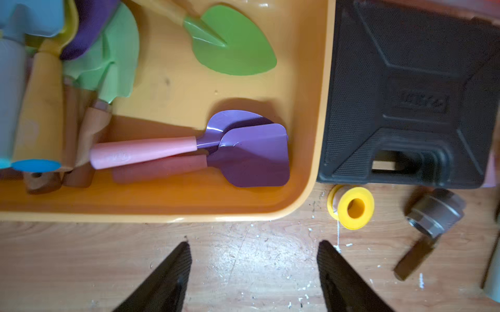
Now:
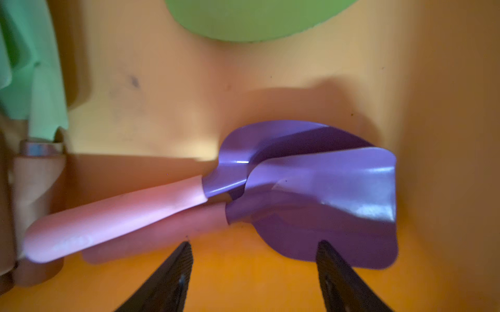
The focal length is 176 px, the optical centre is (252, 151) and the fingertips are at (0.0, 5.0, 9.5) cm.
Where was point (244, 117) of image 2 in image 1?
[222, 108]
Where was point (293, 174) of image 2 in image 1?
[244, 137]
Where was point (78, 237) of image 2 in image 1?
[123, 155]
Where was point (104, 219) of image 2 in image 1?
[138, 146]
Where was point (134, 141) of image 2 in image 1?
[158, 112]
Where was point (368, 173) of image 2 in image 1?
[275, 137]
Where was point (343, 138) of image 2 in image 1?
[267, 121]
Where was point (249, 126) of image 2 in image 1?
[224, 111]
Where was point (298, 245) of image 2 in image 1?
[243, 179]
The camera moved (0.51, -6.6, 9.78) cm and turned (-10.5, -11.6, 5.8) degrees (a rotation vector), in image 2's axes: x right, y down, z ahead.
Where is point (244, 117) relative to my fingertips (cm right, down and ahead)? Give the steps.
In image 1: (222, 108)
Lens distortion: small, but non-square pixels can throw off triangulation
Depth by eye ≈ 11.0 cm
Right of the camera = (x - centre x) · depth / focal length = (244 - 252) · 11.0 / 176 = -0.5 cm
Down from the camera = (y - centre y) · depth / focal length = (117 - 151) · 11.0 / 176 = -2.1 cm
From the fingertips = (right, down, depth) - fingertips = (-0.5, -2.1, 11.0) - (0.0, 5.0, 9.5) = (-0.5, -7.1, 1.5) cm
Would closing now pinch that exact spot? no
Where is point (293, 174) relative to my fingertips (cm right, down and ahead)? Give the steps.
In image 1: (244, 137)
Lens distortion: small
Corrected for the turn = (244, 137) rotated by (10.5, 11.6, -5.8) degrees = (277, 102)
Shift in y = 102 - 174 = -72 px
Pixels from centre = 102 - 151 = -49 px
Depth = (focal length · move down - pixels from centre · move ahead) / shift = (176 · (-6.6) - (-49) · 9.78) / (-72) = (-1161.6 - (-479.22)) / (-72) = -682.38 / (-72) = 9.5 cm
Right of the camera = (x - centre x) · depth / focal length = (293 - 252) · 9.5 / 176 = 2.2 cm
Down from the camera = (y - centre y) · depth / focal length = (174 - 151) · 9.5 / 176 = 1.2 cm
From the fingertips = (right, down, depth) - fingertips = (2.2, 1.2, 9.5) - (0.0, 5.0, 9.5) = (2.2, -3.8, 0.0) cm
Would closing now pinch that exact spot? no
